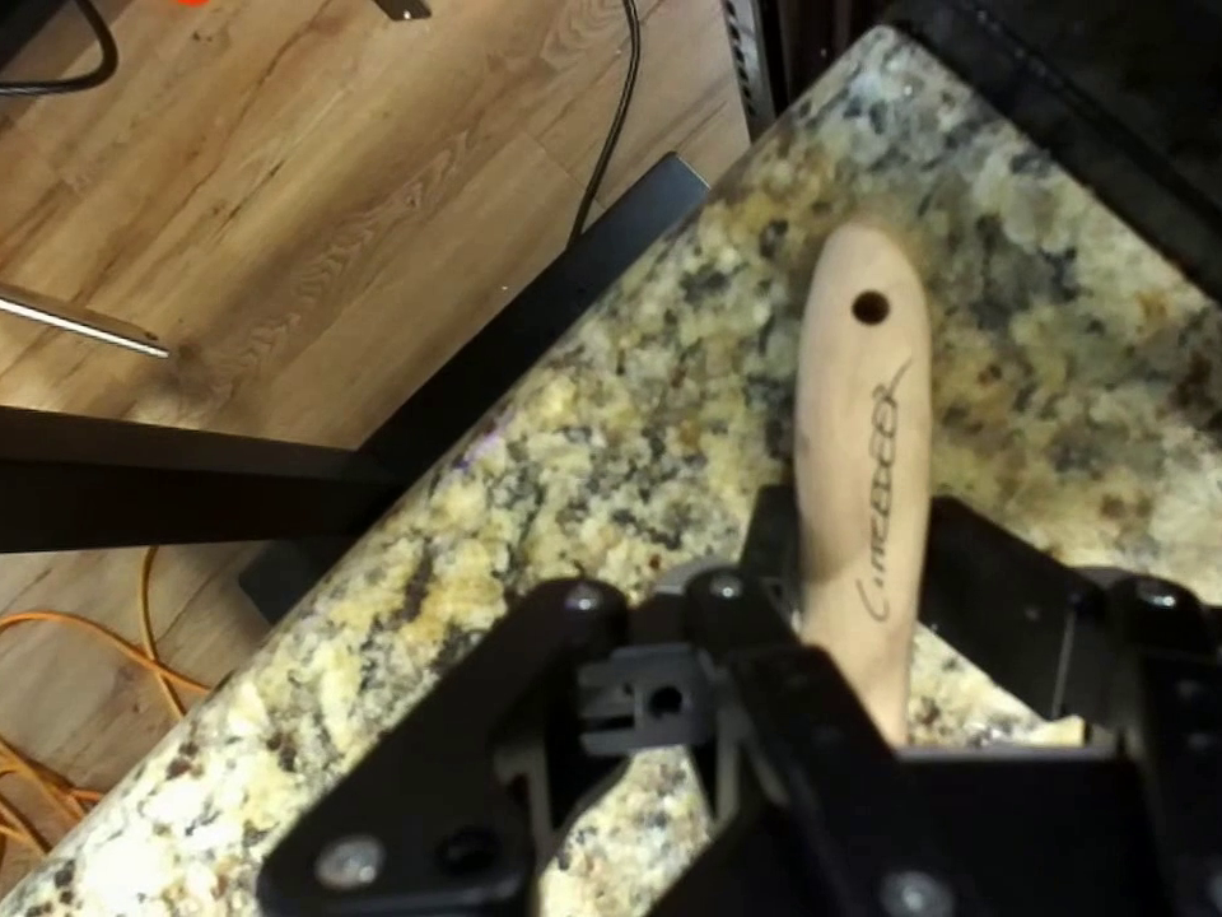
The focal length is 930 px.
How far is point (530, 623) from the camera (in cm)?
12.0
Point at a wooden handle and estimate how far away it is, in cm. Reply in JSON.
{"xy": [866, 326], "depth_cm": 15.6}
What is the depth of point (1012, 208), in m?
0.168
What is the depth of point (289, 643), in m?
0.187
